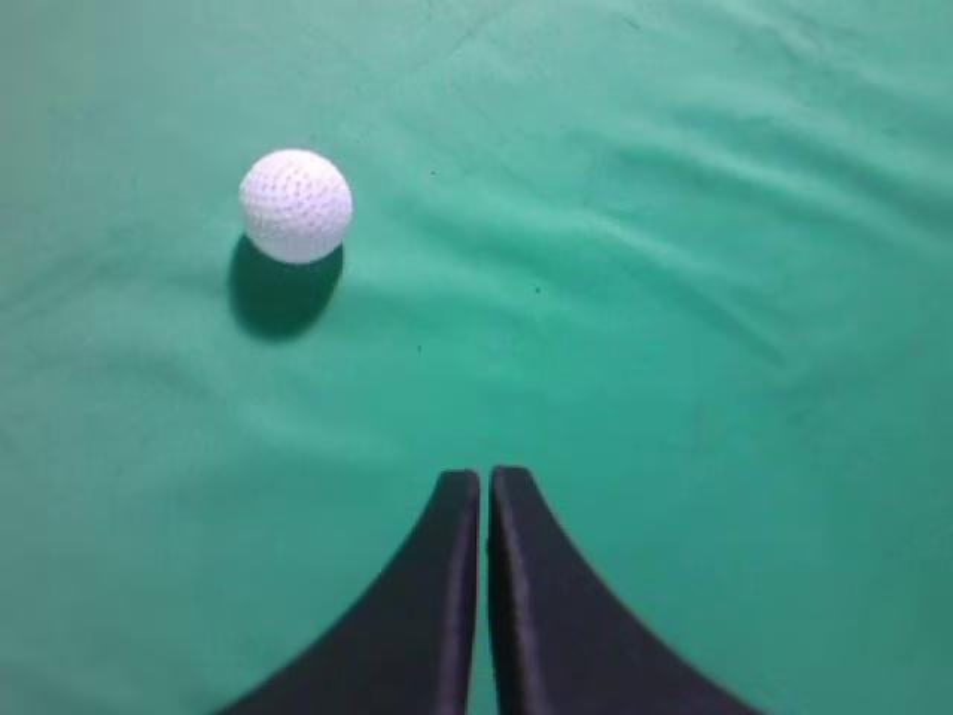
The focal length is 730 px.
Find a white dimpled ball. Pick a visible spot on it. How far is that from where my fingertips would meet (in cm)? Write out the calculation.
Where the fingertips would meet: pixel (490, 525), depth ≈ 12.0 cm
White dimpled ball: pixel (295, 194), depth ≈ 24.8 cm
Ahead = object depth − fingertip depth = 24.8 − 12.0 = 12.8 cm
Right of the fingertips ≈ -6.3 cm
Down from the fingertips ≈ -7.8 cm
Straight-line distance = √(ahead² + right² + down²) = √(12.8² + (-6.3)² + (-7.8)²) = 16.3 cm
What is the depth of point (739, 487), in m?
0.283
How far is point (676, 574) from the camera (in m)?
0.273
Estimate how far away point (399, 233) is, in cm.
29.1
